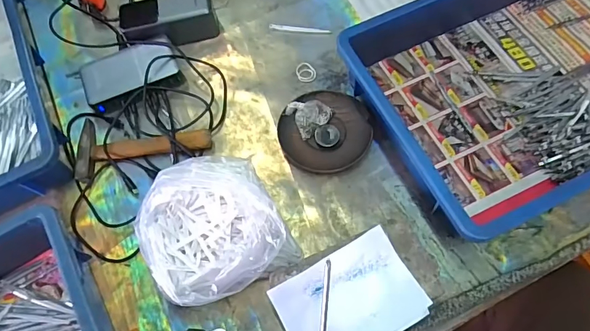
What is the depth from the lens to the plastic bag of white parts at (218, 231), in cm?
42.9
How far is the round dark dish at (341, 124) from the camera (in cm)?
52.2
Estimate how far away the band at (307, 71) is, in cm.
56.9
